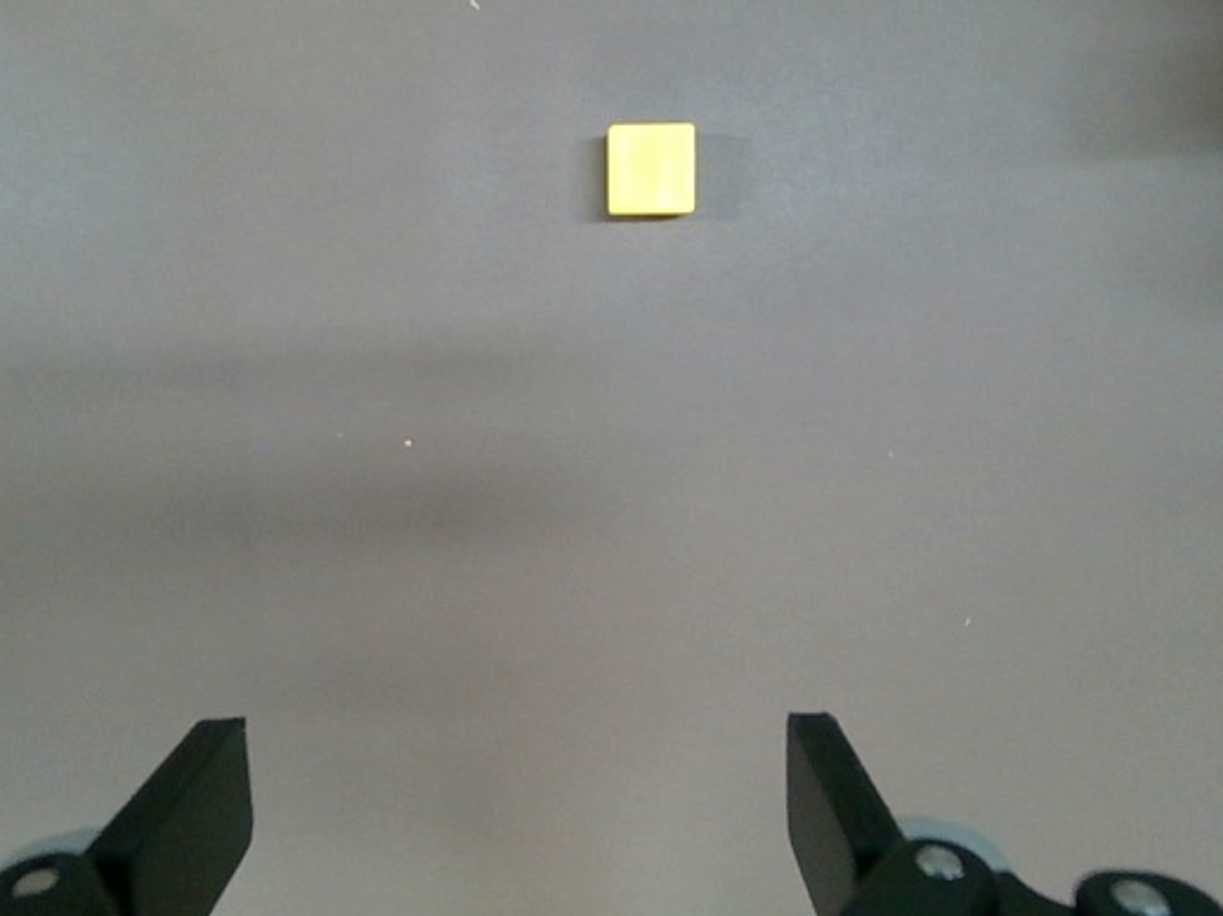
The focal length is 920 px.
- Width of the yellow block at pixel column 650, row 159 please.
- ~4.9 centimeters
- Work out how far the yellow block at pixel column 650, row 159 is from the camera's viewpoint.
- ~52.6 centimeters
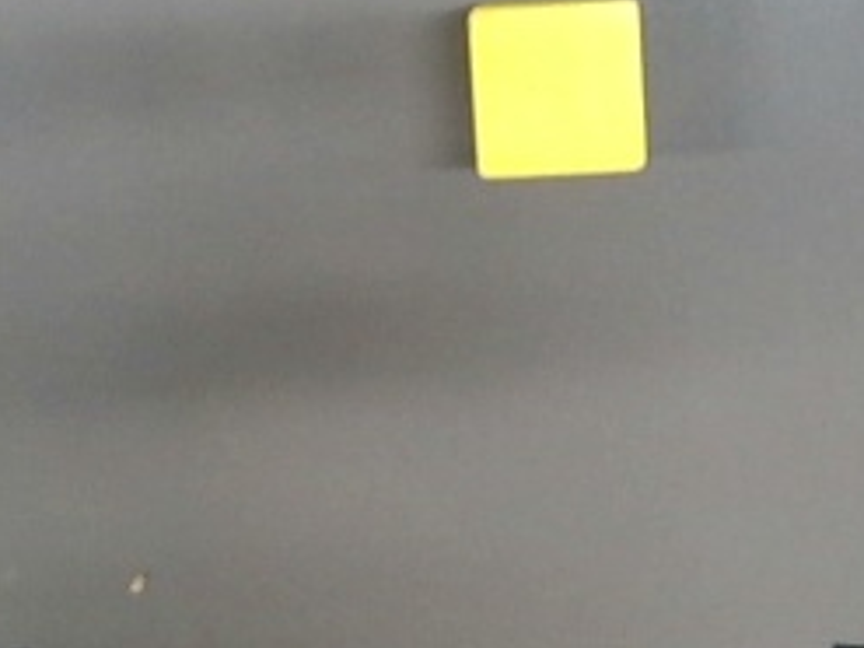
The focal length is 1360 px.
- Work out how far the yellow block at pixel column 557, row 68 is from the camera's viewpoint.
- ~39.3 centimeters
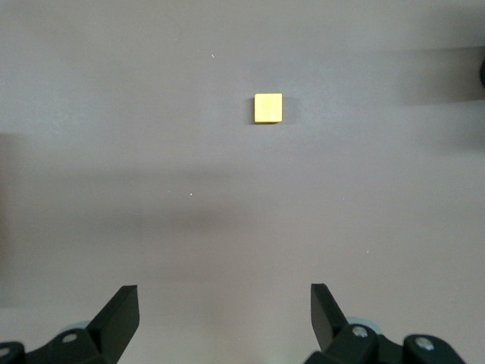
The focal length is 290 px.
- Work out how far the yellow block at pixel column 268, row 104 is from the camera's viewpoint.
- ~53.7 centimeters
